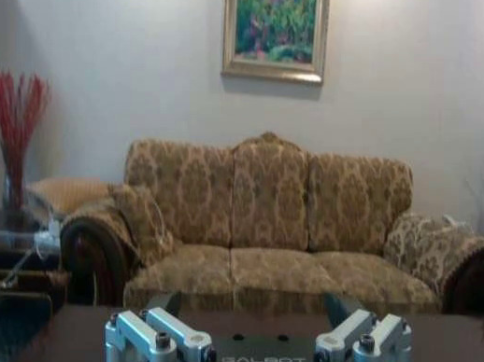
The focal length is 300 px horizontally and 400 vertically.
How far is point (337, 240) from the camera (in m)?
2.055
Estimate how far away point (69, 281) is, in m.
1.496
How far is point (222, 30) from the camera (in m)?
2.261
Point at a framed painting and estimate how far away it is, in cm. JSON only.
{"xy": [275, 25], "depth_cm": 226.9}
